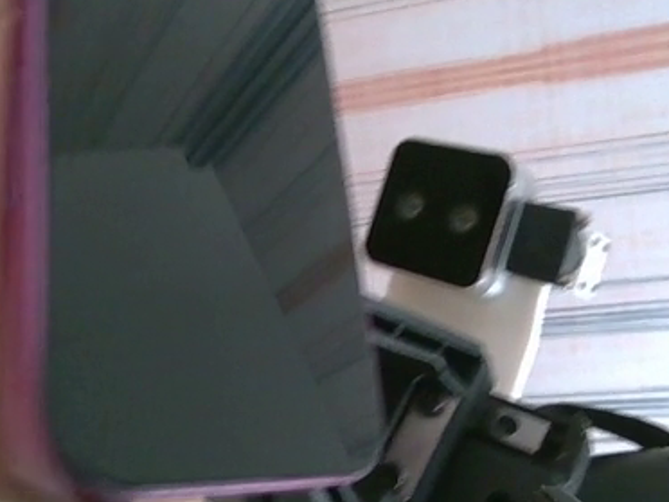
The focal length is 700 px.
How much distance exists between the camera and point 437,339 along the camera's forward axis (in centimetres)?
16.5

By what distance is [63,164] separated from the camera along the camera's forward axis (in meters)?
0.083

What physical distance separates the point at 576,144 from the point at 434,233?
450mm

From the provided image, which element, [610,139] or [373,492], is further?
[610,139]

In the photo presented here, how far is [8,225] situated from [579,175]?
0.593 meters

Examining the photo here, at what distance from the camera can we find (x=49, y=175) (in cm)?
8.2

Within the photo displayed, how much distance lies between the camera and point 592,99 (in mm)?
610

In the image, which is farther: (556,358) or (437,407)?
(556,358)

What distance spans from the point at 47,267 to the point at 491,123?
58.9 cm

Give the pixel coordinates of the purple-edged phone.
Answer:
[186,164]

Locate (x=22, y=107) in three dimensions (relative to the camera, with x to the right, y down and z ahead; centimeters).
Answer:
(-3.6, -1.7, 8.1)

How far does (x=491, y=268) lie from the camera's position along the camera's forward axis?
205 millimetres

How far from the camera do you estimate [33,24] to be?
0.083 m

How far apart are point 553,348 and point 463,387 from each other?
48.1cm

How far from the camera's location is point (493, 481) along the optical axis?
0.163m

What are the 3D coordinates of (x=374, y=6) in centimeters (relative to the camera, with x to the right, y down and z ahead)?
(3.7, -22.4, 65.6)

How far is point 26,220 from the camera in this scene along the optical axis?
0.259 feet
